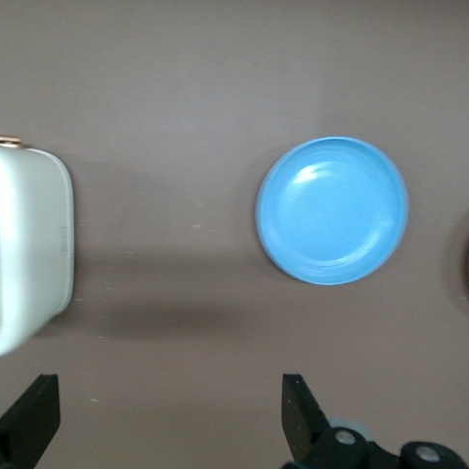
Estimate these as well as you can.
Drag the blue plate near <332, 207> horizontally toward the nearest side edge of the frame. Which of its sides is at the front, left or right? right
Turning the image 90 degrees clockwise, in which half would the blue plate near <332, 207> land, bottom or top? bottom
